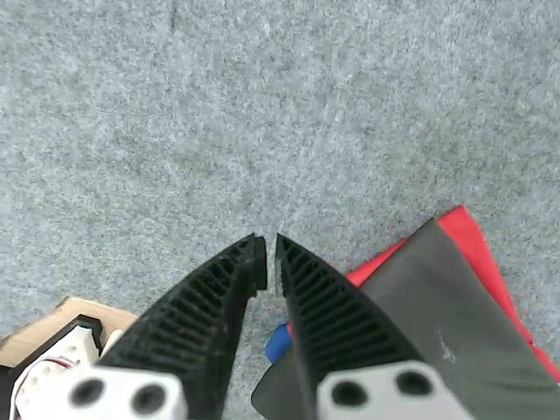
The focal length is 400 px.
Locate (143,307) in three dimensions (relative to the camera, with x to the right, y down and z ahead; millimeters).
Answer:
(-86, 68, 261)

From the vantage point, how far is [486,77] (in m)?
0.25

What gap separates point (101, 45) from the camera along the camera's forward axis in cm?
22.2

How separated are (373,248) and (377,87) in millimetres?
106

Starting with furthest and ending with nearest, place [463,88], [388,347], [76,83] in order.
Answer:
1. [463,88]
2. [76,83]
3. [388,347]

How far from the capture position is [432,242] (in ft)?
0.80

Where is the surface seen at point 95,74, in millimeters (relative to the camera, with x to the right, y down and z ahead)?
(-101, -73, 225)

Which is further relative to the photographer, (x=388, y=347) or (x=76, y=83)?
(x=76, y=83)

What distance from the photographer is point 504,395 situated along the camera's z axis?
266 millimetres

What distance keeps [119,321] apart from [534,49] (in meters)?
0.32

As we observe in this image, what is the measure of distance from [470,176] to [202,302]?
22.7 cm

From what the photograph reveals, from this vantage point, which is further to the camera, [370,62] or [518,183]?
[518,183]

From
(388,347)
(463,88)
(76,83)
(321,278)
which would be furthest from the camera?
(463,88)

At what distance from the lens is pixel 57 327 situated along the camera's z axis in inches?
10.24

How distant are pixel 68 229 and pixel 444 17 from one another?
262 millimetres

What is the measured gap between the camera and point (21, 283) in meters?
0.25

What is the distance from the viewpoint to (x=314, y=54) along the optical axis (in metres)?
0.24

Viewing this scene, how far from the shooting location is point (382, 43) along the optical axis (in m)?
0.24

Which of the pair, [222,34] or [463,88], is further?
[463,88]

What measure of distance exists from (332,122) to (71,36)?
15.6 centimetres

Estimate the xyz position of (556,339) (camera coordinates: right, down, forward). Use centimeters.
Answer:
(22.0, 10.6, 31.0)

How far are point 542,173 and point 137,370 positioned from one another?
0.956 feet

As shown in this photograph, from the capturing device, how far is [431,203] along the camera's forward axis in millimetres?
269
